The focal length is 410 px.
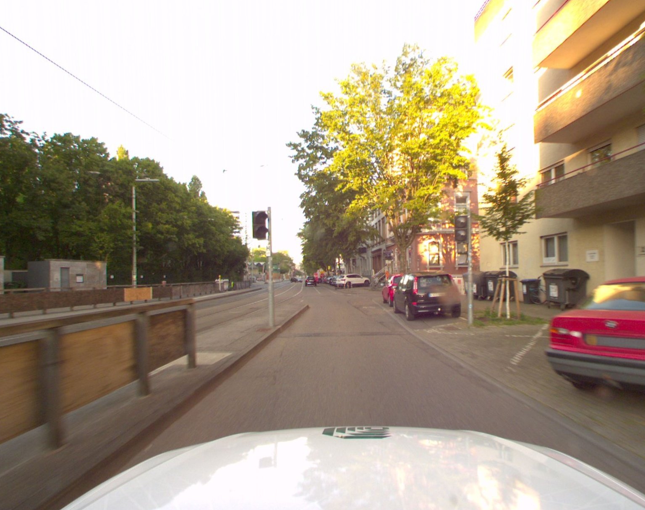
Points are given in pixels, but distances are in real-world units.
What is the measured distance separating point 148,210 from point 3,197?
38.8 feet

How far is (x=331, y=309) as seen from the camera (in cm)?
1787

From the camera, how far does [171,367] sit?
630 cm

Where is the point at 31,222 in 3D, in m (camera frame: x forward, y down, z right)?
(35.31, -2.57, -23.73)

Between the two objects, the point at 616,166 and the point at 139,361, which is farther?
the point at 616,166

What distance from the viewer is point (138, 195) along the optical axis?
44363 mm

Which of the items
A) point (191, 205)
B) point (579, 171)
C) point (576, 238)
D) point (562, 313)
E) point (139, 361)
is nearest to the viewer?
point (562, 313)

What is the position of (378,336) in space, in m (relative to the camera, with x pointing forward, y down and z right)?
(9.93, 2.01, 1.40)

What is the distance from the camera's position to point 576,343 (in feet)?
14.0

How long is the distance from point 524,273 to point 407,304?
804 centimetres

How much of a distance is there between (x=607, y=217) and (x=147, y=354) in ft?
46.7

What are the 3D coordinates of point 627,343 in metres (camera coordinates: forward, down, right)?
(3.80, 0.86, 3.03)

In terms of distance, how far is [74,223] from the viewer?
121 ft

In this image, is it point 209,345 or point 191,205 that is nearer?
point 209,345

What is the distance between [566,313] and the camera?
4427 mm

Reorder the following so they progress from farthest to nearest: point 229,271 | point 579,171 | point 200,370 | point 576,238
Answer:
1. point 229,271
2. point 576,238
3. point 579,171
4. point 200,370

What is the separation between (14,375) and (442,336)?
830cm

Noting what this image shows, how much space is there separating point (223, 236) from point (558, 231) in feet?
159

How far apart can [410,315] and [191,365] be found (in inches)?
327

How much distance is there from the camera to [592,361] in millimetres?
4027

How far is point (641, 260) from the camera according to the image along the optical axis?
1147 cm

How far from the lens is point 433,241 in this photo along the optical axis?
113 ft

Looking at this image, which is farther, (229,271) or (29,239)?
(229,271)
